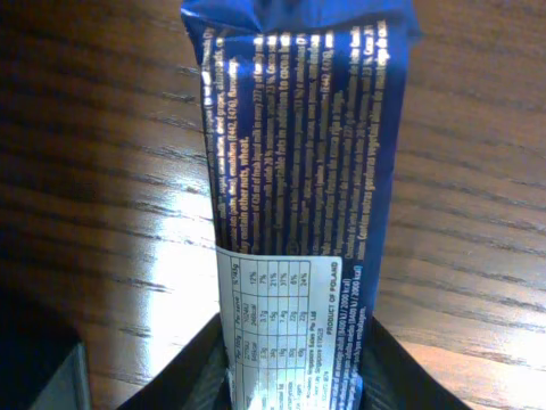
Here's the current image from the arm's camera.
<question>Tell me the distance from the camera to the point at [46, 265]. Answer in a sentence.</question>
<answer>The point at [46, 265] sits about 0.093 m away.</answer>
<question>How far away does the point at [396, 296] sit from the point where this was shot? Answer in a sentence.</question>
<answer>I'd say 0.092 m.</answer>
<question>Camera distance of the point at [424, 232]? Answer in a sentence.</question>
<answer>It's roughly 0.085 m from the lens.</answer>
